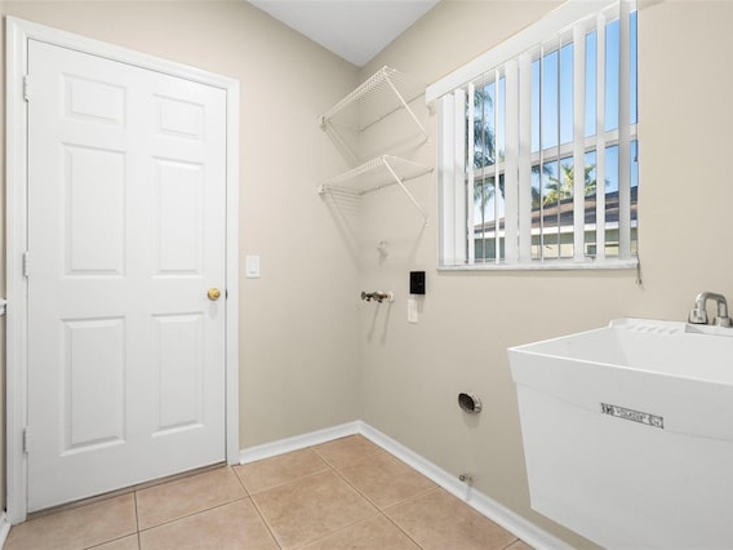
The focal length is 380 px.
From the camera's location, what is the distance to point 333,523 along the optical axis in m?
1.60

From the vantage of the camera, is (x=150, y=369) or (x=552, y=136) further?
(x=150, y=369)

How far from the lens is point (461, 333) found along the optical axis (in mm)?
1797

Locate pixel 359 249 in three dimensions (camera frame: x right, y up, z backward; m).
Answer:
(-0.04, 0.17, -2.55)

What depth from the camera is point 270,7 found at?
2.17 metres

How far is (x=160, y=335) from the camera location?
6.31 feet

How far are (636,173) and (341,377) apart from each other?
191cm

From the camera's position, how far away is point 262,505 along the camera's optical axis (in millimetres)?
1734

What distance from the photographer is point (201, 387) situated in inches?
79.9

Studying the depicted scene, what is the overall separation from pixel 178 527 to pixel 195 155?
1708mm

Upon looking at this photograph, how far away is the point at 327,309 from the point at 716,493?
6.50 feet

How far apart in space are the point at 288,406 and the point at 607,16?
2319mm

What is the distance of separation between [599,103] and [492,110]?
19.4 inches

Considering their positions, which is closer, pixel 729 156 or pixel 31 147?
pixel 729 156

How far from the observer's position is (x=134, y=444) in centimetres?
186

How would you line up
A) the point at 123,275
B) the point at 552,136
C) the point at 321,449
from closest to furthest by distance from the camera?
the point at 552,136 → the point at 123,275 → the point at 321,449

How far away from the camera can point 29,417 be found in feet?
5.43

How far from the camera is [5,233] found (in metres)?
1.59

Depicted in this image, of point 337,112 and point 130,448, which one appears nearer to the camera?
point 130,448

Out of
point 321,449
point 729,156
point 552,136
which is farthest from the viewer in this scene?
point 321,449

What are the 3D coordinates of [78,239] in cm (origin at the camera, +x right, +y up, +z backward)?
(-129, 16, -174)

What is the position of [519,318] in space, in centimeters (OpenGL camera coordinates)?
(62, -17, -153)

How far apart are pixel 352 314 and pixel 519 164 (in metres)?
1.40
